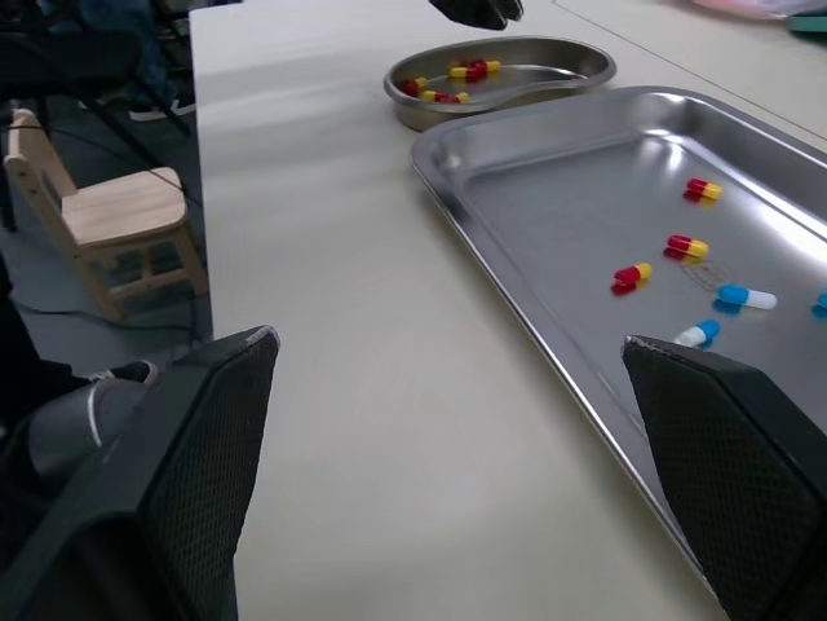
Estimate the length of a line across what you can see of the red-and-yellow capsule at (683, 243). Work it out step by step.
Real size ≈ 1.9 cm
Opposite edges: (668, 239), (707, 251)
Size in pixels = √((707 − 668)² + (251 − 239)²) = 41 px
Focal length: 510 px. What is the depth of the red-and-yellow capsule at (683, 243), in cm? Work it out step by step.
Distance = focal length × real size / size in pixels = 510 × 1.9 / 41 = 23.6 cm
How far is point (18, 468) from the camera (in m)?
0.322
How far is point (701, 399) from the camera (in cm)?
7.6
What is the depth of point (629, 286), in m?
0.238
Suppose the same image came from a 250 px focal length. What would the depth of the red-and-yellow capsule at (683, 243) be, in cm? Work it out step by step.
Distance = focal length × real size / size in pixels = 250 × 1.9 / 41 = 11.6 cm
